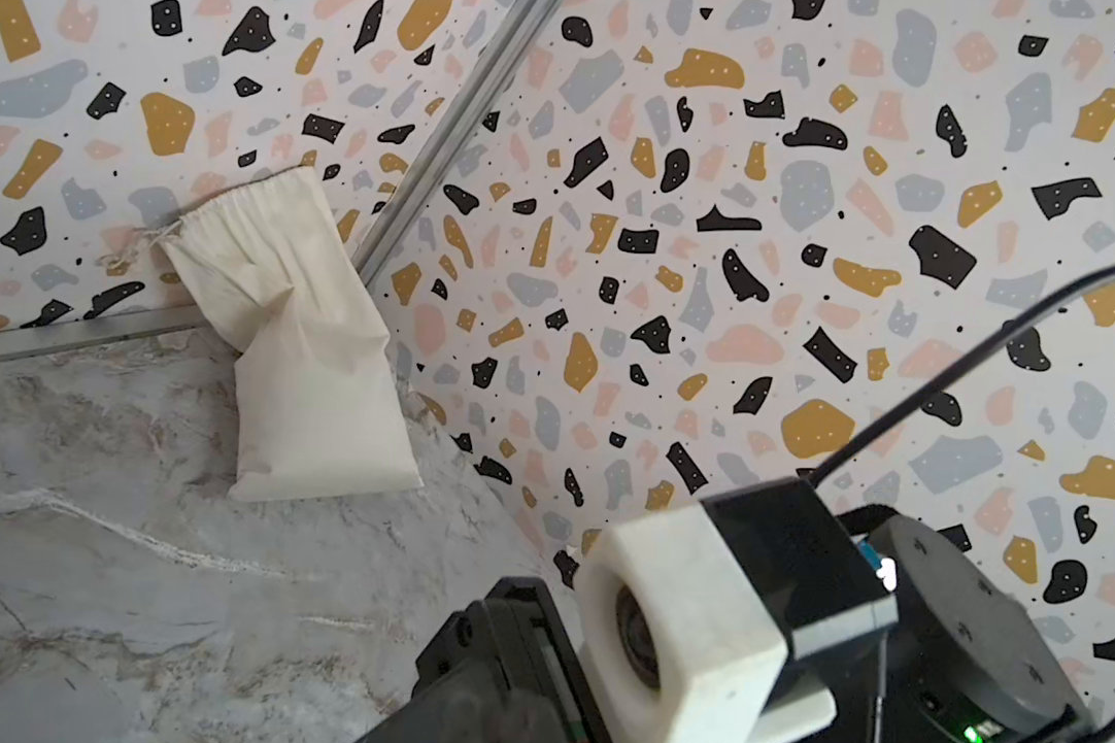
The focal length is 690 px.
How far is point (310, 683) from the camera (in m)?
0.514
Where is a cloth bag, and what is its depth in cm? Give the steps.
Position in the image: (255, 252)
Edges: (243, 186), (333, 495)
Span in pixels = sqrt((333 - 243)**2 + (495 - 186)**2) = 322 px
Physical span ~ 27.1 cm
Distance = focal length * physical span / span in pixels = 690 * 27.1 / 322 = 58.1 cm
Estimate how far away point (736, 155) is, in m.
0.685
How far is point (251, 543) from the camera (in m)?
0.556
